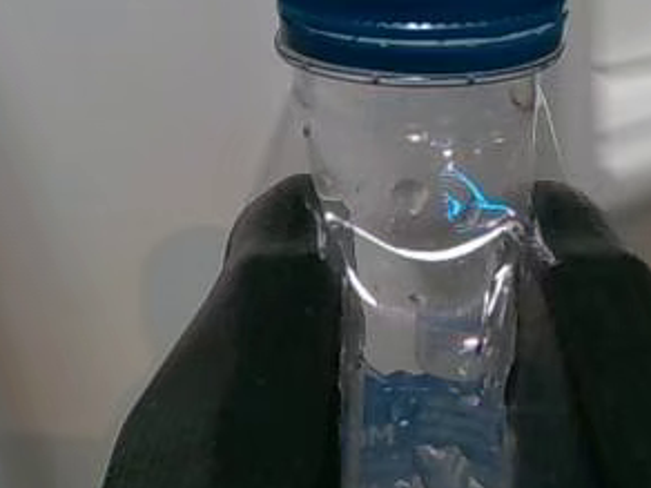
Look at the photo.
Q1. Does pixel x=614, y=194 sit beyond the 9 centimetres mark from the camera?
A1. Yep.

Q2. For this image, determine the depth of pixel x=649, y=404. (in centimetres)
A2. About 6.5 centimetres from the camera.

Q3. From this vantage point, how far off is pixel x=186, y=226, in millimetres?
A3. Roughly 211 millimetres from the viewpoint.

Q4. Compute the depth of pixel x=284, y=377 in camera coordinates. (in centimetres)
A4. It's about 6.8 centimetres away.

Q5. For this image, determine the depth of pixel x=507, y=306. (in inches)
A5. Looks like 3.3 inches.

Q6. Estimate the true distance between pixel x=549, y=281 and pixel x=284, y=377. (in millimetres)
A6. Somewhere around 25 millimetres.

